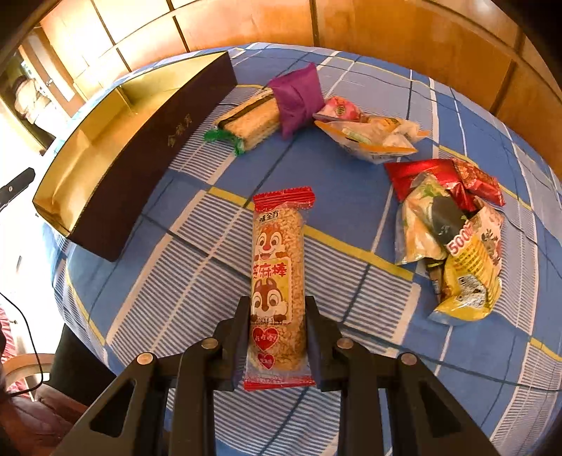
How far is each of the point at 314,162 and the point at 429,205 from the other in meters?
0.10

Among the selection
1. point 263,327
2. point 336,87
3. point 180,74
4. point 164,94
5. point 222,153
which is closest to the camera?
point 263,327

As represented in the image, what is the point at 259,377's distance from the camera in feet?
0.31

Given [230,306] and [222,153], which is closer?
[230,306]

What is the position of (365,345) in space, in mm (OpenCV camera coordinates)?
(54, 61, 113)

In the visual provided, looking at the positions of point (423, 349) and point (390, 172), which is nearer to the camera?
point (423, 349)

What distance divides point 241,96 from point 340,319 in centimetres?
26.7

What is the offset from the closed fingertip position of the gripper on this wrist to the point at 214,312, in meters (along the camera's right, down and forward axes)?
(-0.042, 0.008, 0.005)

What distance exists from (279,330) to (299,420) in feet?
0.22

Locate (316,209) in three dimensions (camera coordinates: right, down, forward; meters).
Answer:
(0.029, -0.025, 0.153)

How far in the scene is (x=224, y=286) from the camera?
13.9cm

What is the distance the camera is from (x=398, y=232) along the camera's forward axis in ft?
0.45

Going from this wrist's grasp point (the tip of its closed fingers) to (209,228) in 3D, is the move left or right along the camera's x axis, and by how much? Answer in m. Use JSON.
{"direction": "left", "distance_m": 0.051}

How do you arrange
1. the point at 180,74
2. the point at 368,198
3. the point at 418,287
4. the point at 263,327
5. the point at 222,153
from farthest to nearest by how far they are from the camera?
the point at 180,74 > the point at 222,153 > the point at 368,198 > the point at 418,287 > the point at 263,327

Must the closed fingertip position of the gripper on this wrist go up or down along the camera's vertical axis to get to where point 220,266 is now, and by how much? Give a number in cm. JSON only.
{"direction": "up", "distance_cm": 2.2}

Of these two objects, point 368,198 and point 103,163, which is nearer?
point 368,198

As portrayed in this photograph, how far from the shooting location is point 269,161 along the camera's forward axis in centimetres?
17.5

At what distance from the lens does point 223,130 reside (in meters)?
0.19

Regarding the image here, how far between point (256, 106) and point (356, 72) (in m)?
0.19

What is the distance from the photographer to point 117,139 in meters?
0.24

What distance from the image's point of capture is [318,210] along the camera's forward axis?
5.99 inches

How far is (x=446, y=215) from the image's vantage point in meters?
0.11

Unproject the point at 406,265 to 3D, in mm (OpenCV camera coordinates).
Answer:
(90, 15, 129)

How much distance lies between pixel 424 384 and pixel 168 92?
1.499 ft

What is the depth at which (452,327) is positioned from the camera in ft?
0.34

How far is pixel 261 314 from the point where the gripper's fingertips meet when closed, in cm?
2.9

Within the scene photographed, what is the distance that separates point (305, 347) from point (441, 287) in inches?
4.20
